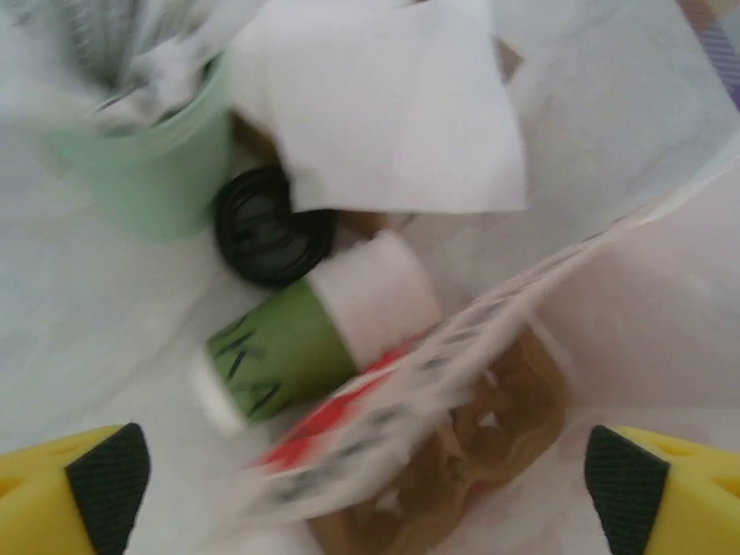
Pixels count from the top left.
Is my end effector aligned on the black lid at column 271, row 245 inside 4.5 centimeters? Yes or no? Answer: no
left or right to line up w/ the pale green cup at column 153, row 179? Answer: left
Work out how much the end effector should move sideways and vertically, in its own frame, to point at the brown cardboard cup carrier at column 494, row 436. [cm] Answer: 11 centimeters to the right, then 21 centimeters down
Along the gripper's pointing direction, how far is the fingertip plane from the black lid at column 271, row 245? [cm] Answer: 26 centimeters
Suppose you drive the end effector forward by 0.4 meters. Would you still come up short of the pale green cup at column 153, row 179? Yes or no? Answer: no
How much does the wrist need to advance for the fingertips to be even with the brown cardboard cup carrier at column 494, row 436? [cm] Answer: 21 centimeters
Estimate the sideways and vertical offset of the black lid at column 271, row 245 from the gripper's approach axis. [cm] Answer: 7 centimeters to the left, then 6 centimeters down
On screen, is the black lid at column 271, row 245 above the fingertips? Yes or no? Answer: yes
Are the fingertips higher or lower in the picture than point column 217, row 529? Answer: higher
